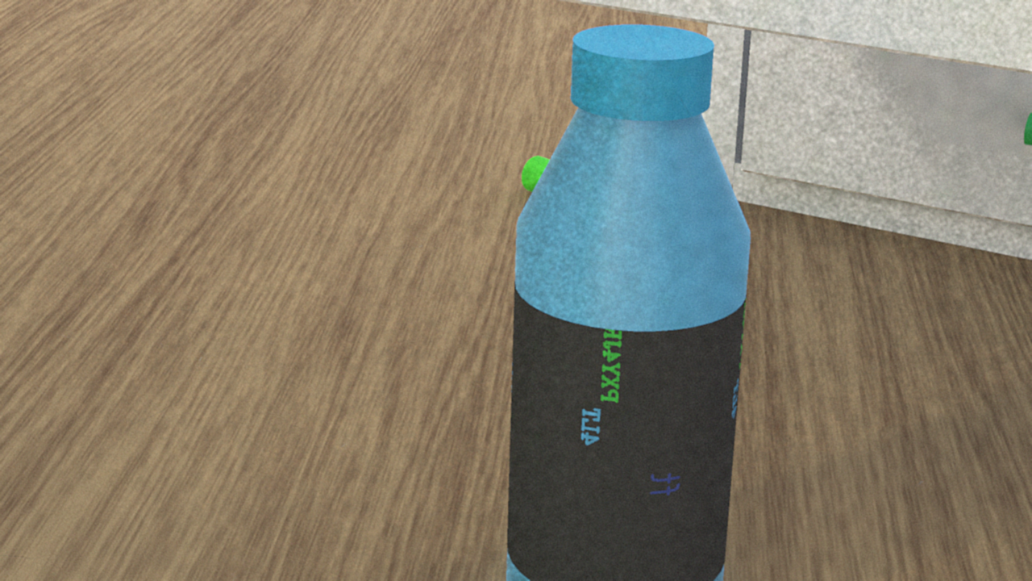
The estimated distance from the bottle at column 627, row 325 to pixel column 626, row 541 is 0.052 meters.
In this image, the depth of the bottle at column 627, row 325 is roughly 0.386 meters.
The z-distance from the camera to pixel column 673, row 385 is 0.393 meters.
With pixel column 836, row 573 set to zero depth, pixel column 842, row 51 sits at 0.207 meters.
Pixel column 673, row 385 and pixel column 605, row 306 sit about 0.024 meters from each other.
Between pixel column 510, row 272 and pixel column 605, row 306, the one that comes first in depth is pixel column 605, row 306.
Of the two, pixel column 534, row 6 and pixel column 626, row 541, the farther is pixel column 534, row 6.
Pixel column 836, row 573 and pixel column 534, row 6 are 0.605 meters apart.
